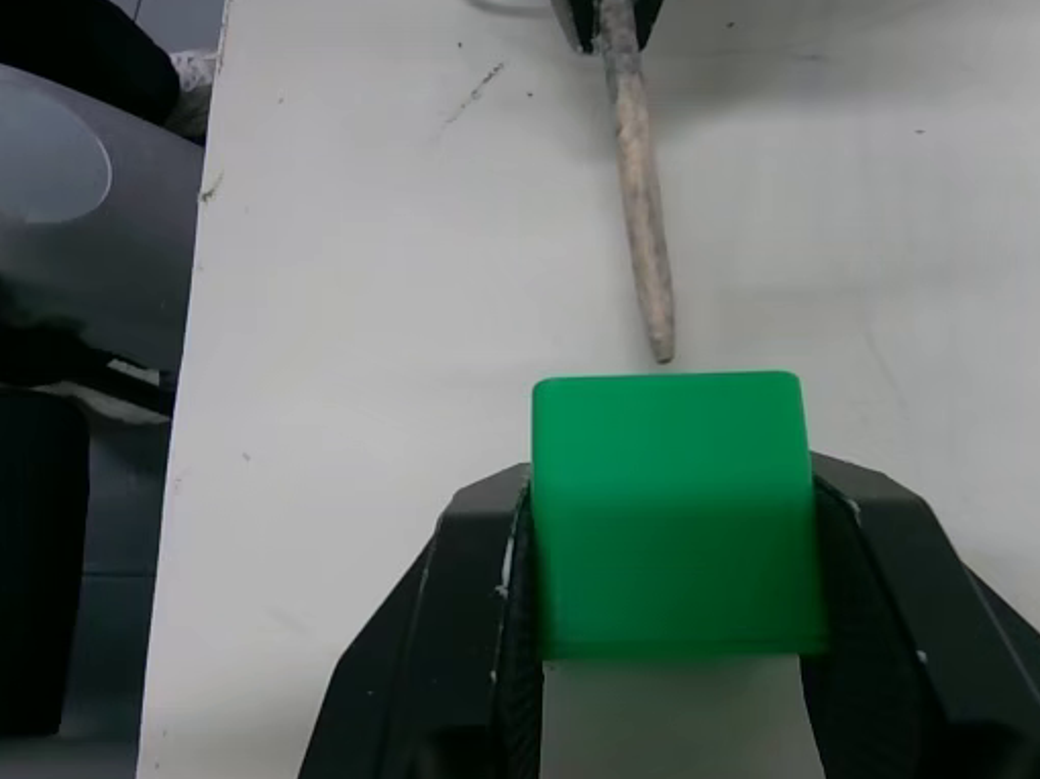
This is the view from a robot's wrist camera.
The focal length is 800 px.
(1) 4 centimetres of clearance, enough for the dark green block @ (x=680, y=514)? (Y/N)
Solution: Y
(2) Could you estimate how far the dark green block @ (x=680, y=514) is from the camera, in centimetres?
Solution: 7.8 centimetres
